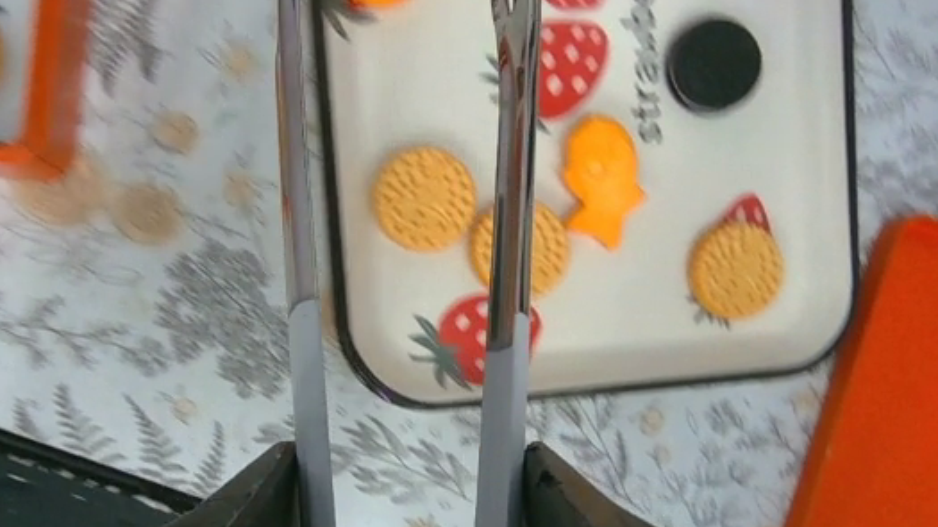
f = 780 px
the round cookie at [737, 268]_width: 0.049 m.
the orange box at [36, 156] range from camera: 0.303 m.
